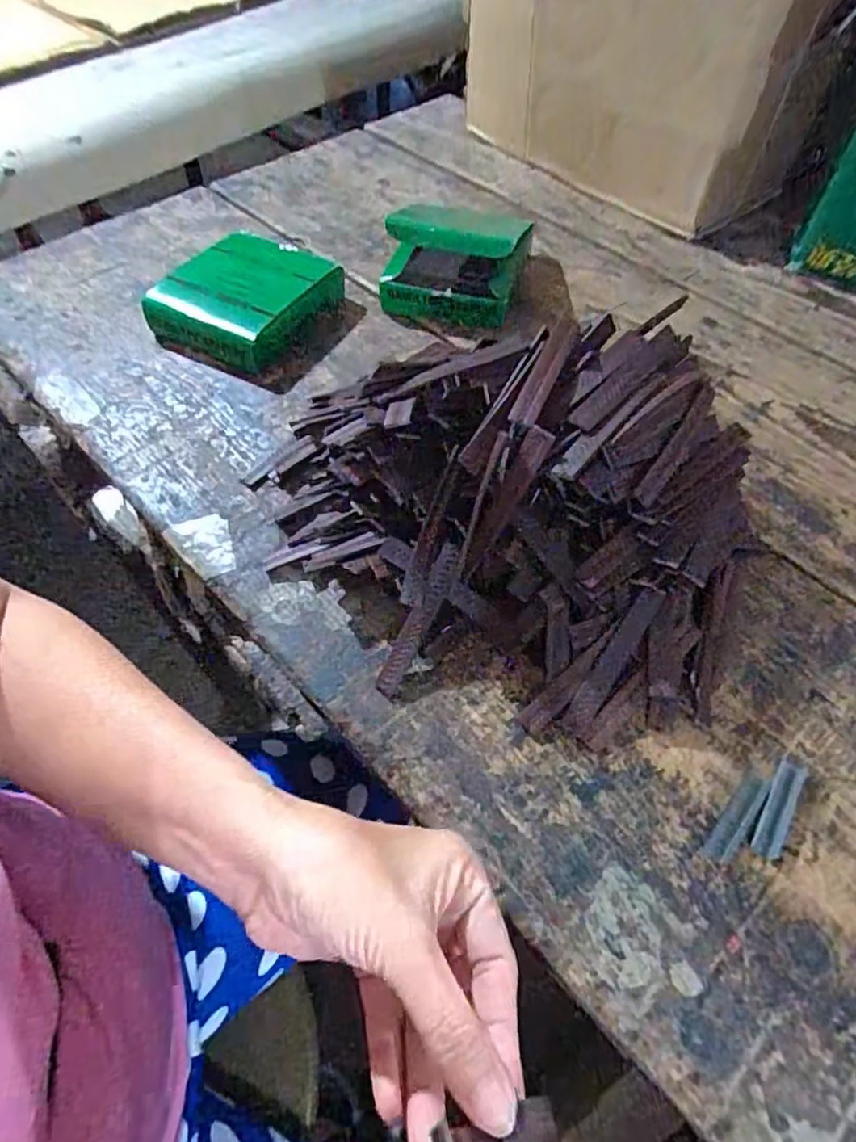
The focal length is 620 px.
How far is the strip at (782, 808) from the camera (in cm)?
31.1
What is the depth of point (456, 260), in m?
0.488
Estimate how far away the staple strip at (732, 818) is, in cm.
30.8
